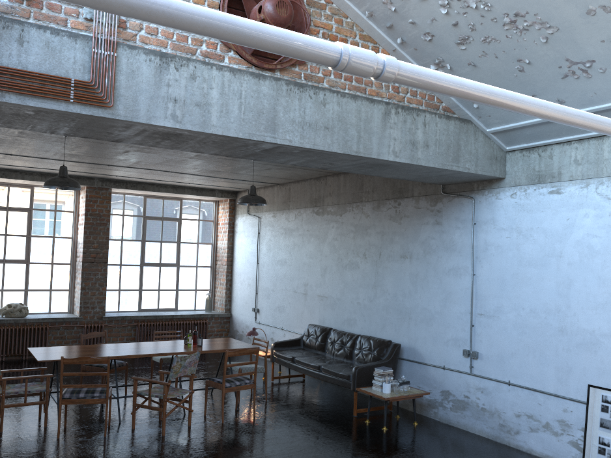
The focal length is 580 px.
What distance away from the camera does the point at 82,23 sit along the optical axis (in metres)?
4.90

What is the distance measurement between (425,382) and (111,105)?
19.9 ft

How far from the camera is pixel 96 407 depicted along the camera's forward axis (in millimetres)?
8452

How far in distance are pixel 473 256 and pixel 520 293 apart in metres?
0.89

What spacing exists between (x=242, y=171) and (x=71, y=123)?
5.95 metres

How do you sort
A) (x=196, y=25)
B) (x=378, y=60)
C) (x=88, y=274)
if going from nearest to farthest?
(x=196, y=25) < (x=378, y=60) < (x=88, y=274)

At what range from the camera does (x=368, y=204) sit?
10.0 meters

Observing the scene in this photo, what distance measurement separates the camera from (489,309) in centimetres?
768

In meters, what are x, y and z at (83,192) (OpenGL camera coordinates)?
(-4.97, 0.83, -12.96)

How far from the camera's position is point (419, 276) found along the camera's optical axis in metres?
8.85

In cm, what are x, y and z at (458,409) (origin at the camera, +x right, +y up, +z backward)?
(213, -251, -804)

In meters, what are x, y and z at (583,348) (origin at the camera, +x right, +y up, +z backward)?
(3.15, -1.35, -6.53)

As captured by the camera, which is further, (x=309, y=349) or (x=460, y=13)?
(x=309, y=349)

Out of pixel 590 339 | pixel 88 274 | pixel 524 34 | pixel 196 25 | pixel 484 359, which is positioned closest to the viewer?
pixel 196 25

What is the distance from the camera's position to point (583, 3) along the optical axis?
4.98 m

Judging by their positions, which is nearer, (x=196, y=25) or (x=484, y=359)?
(x=196, y=25)

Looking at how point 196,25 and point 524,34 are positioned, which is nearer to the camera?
point 196,25

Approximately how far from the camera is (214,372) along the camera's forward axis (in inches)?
442

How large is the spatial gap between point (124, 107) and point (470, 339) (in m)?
5.44

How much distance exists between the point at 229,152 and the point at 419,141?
222 centimetres

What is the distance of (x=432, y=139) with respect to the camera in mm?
6884

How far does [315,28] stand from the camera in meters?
6.16

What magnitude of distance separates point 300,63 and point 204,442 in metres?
4.61
